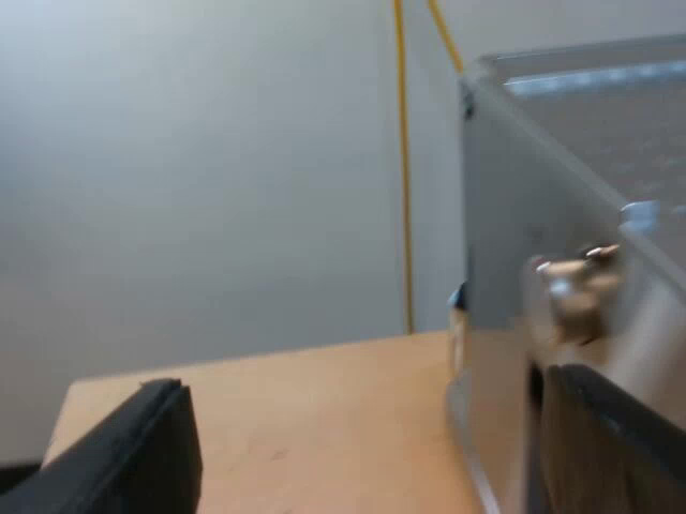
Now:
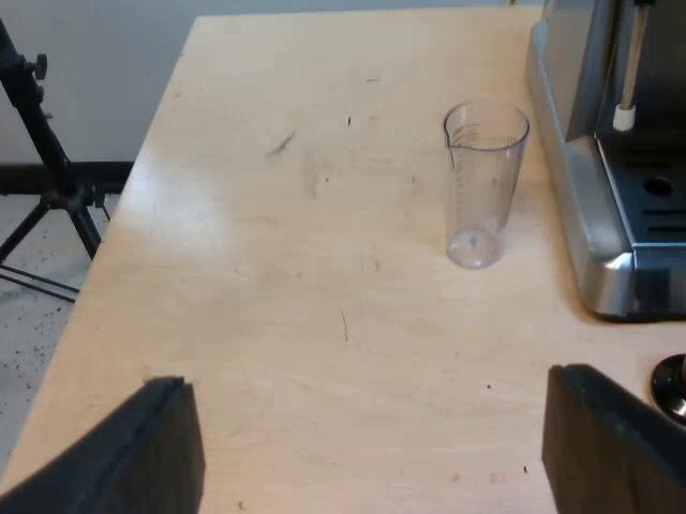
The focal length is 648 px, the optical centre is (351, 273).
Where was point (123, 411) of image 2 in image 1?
on the gripper
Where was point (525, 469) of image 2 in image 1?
out of view
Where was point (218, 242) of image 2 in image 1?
out of view
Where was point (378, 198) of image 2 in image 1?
out of view
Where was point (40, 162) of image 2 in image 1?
out of view
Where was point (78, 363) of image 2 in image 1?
out of view
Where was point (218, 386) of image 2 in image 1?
out of view
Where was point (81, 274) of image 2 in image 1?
out of view
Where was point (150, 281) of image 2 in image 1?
out of view
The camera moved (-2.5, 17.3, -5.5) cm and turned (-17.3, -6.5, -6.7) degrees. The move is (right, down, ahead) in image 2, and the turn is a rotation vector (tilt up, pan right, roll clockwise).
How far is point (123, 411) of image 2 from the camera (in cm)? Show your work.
Same point in image 1: it moves with the camera, so can't triangulate
Depth ≈ 10.0 cm
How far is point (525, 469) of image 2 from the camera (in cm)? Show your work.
Same point in image 1: out of view, so can't triangulate
Depth ≈ 37.0 cm
